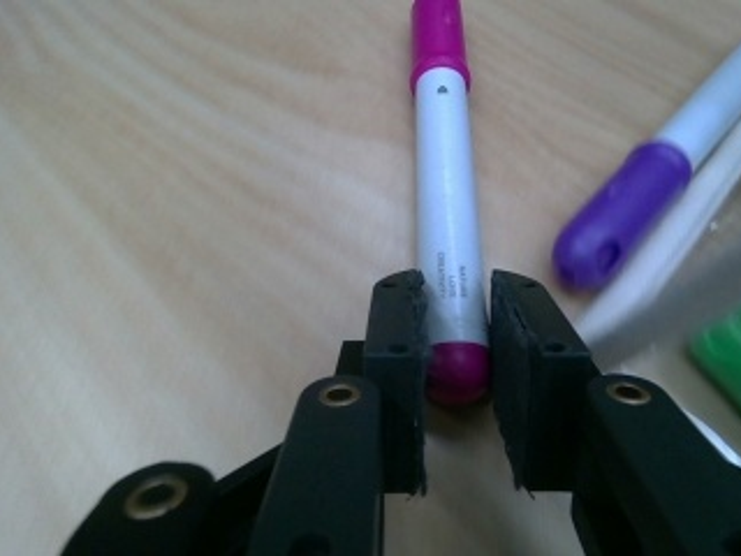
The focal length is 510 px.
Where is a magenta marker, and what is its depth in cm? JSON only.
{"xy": [450, 258], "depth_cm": 9.7}
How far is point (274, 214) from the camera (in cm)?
12.8
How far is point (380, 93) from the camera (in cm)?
15.3
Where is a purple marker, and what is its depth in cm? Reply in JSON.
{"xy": [610, 225], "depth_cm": 11.9}
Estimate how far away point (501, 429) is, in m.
0.093
